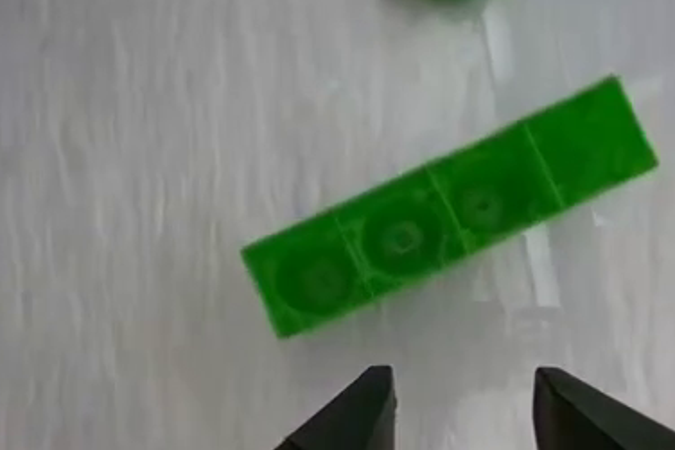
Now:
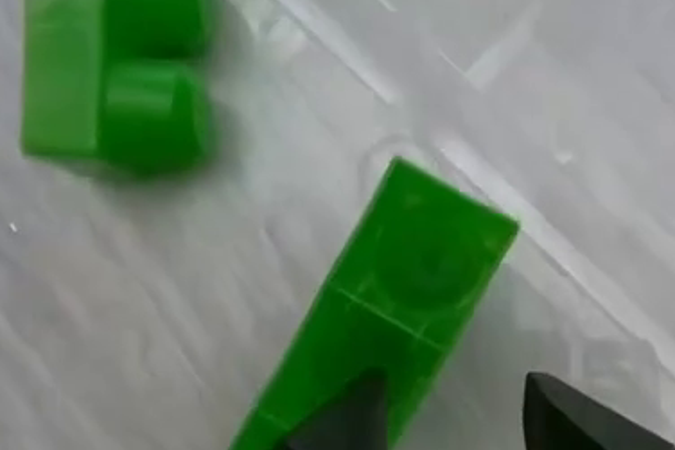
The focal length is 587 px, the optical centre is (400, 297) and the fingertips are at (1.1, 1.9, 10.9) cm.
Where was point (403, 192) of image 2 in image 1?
[589, 110]
